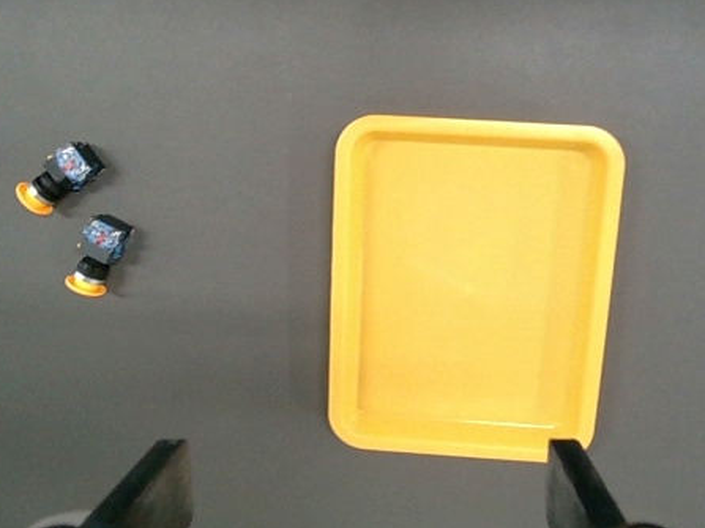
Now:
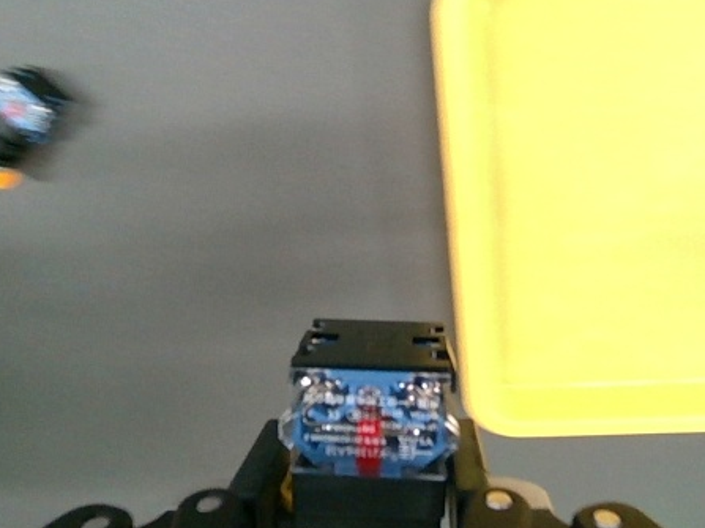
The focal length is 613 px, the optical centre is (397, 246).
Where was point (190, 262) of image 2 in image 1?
[155, 288]
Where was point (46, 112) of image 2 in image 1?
[90, 172]
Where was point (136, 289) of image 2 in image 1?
[111, 303]
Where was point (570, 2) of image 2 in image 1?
[417, 155]
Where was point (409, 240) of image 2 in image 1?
[306, 292]
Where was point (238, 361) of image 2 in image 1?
[172, 370]
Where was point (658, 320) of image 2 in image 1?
[468, 372]
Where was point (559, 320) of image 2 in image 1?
[401, 364]
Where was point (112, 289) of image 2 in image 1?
[94, 301]
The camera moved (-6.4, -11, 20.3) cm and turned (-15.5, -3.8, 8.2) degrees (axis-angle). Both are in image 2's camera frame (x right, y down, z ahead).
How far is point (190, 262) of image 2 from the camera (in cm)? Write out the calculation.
Same point in image 1: (155, 288)
Lens distortion: small
Corrected for the turn = (155, 288) rotated by (15.5, 3.8, -8.2) degrees = (195, 153)
Parallax in y = 153 - 262 = -109 px
Pixels from centre = 153 - 246 = -93 px
Depth = (focal length * move down - pixels from centre * move ahead) / parallax = (613 * (-11) - (-93) * 20.3) / (-109) = (-6743 - (-1887.9)) / (-109) = -4855.1 / (-109) = 44.5 cm
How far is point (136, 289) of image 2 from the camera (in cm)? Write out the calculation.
Same point in image 1: (111, 303)
Lens distortion: small
Corrected for the turn = (111, 303) rotated by (15.5, 3.8, -8.2) degrees = (157, 174)
Parallax in y = 174 - 289 = -115 px
Pixels from centre = 174 - 246 = -72 px
Depth = (focal length * move down - pixels from centre * move ahead) / parallax = (613 * (-11) - (-72) * 20.3) / (-115) = (-6743 - (-1461.6)) / (-115) = -5281.4 / (-115) = 45.9 cm
